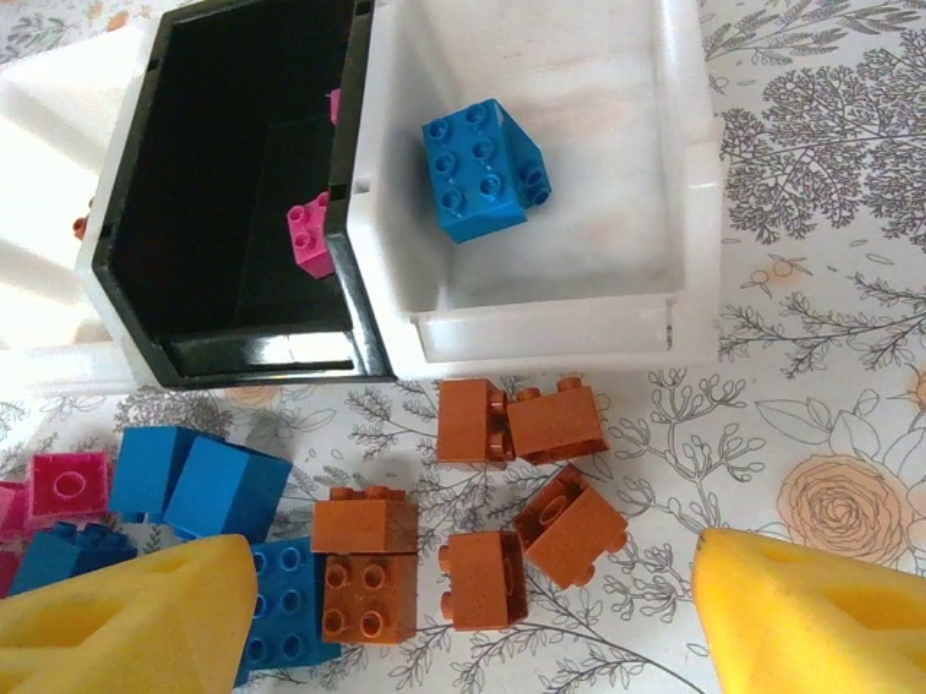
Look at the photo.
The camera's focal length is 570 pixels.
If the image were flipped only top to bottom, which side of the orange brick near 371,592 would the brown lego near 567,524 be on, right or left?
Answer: Right.
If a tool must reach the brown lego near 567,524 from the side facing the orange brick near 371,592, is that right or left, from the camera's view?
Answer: Left.
